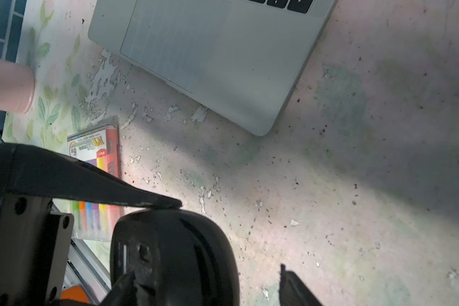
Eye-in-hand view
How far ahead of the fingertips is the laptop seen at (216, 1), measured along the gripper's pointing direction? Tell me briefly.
The laptop is 20.3 cm ahead.
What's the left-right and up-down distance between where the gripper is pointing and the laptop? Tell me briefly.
Just 1.2 cm right and 10.0 cm up.
